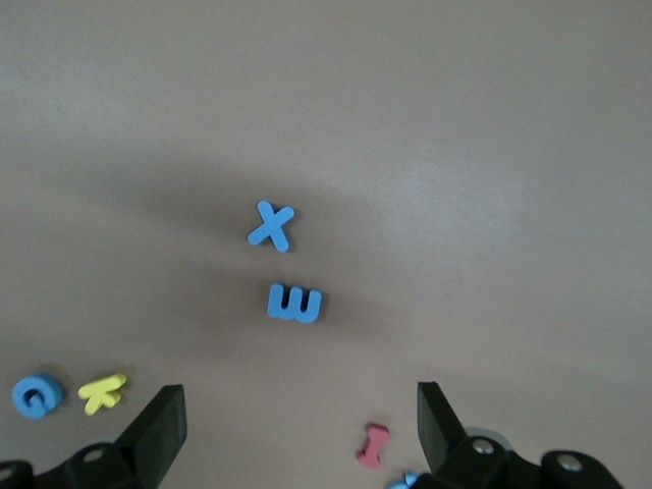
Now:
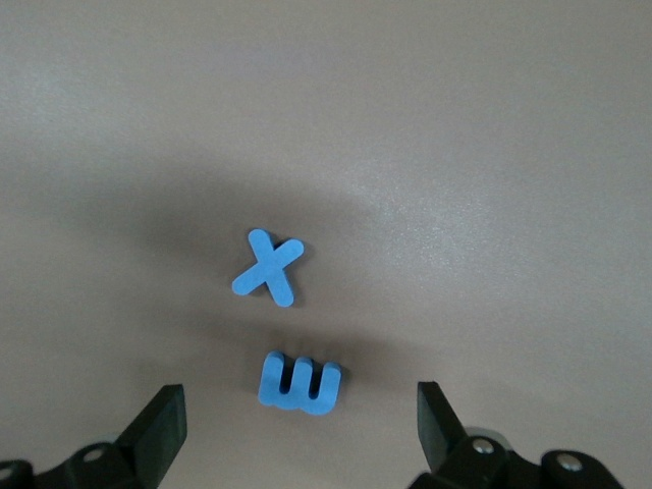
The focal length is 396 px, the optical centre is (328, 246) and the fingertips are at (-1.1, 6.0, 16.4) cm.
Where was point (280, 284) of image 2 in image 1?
[279, 236]
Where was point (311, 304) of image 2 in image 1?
[301, 249]
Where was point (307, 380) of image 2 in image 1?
[299, 300]
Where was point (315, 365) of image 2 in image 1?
[304, 291]
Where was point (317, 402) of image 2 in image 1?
[306, 314]
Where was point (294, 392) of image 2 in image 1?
[291, 308]
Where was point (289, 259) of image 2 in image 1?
[285, 219]
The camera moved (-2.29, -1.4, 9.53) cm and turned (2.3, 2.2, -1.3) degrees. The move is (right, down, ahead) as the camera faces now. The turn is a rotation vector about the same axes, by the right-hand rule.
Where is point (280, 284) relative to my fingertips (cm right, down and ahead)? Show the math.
Match in image 1: (279, 236)
Lens distortion: small
Without the rotation = (279, 236) rotated by (-2.3, -2.2, 1.3) degrees = (264, 251)
Disparity in y = 251 - 284 = -33 px
Pixels from centre = 251 - 246 = 5 px
Depth = (focal length * move down - pixels from centre * move ahead) / disparity = (396 * (-1.4) - 5 * 9.53) / (-33) = (-554.4 - 47.65) / (-33) = -602.05 / (-33) = 18.2 cm
Right of the camera = (x - centre x) * depth / focal length = (280 - 328) * 18.2 / 396 = -2.2 cm
Down from the camera = (y - centre y) * depth / focal length = (284 - 246) * 18.2 / 396 = 1.7 cm
From the fingertips = (right, down, depth) - fingertips = (-2.2, 1.7, 18.2) - (-1.1, 6.0, 16.4) = (-1.1, -4.3, 1.8) cm
Between the fingers? no
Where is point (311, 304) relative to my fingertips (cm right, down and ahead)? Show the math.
Match in image 1: (301, 249)
Lens distortion: small
Without the rotation = (301, 249) rotated by (-2.3, -2.2, 1.3) degrees = (285, 264)
Disparity in y = 264 - 304 = -40 px
Pixels from centre = 264 - 246 = 18 px
Depth = (focal length * move down - pixels from centre * move ahead) / disparity = (396 * (-1.4) - 18 * 9.53) / (-40) = (-554.4 - 171.54) / (-40) = -725.94 / (-40) = 18.1 cm
Right of the camera = (x - centre x) * depth / focal length = (311 - 328) * 18.1 / 396 = -0.8 cm
Down from the camera = (y - centre y) * depth / focal length = (304 - 246) * 18.1 / 396 = 2.7 cm
From the fingertips = (right, down, depth) - fingertips = (-0.8, 2.7, 18.1) - (-1.1, 6.0, 16.4) = (0.3, -3.3, 1.7) cm
Between the fingers? no
